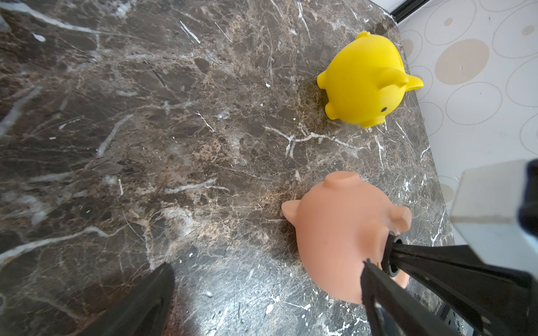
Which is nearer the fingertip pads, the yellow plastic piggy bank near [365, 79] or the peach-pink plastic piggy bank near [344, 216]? The peach-pink plastic piggy bank is nearer.
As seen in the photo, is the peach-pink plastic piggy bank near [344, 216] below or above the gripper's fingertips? In the photo, the peach-pink plastic piggy bank near [344, 216] is above the gripper's fingertips.
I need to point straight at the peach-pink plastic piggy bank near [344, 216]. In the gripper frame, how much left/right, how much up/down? You'd move 6.9 cm to the right and 2.2 cm down.
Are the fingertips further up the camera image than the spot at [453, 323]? Yes.
